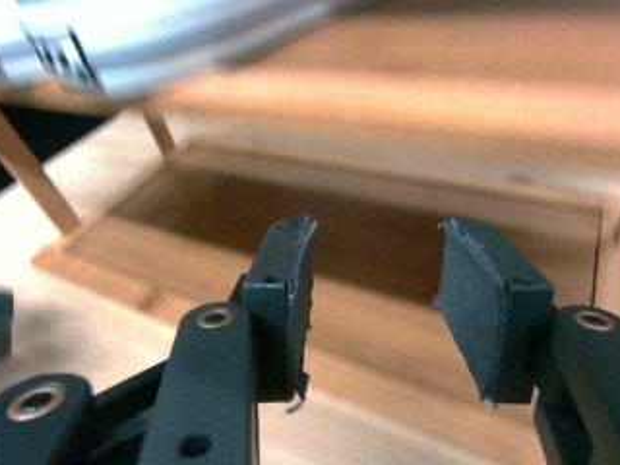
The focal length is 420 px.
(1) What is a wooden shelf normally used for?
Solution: Storing or displaying things
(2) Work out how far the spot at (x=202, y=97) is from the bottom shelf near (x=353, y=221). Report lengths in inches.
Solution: 9.1 inches.
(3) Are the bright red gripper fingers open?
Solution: The gripper fingers are open, but they are black, not bright red.
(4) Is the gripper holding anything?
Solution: No, there is nothing between its fingers.
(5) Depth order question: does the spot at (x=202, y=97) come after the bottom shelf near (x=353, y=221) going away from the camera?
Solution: No.
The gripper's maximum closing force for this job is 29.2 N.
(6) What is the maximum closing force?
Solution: 29.2 N
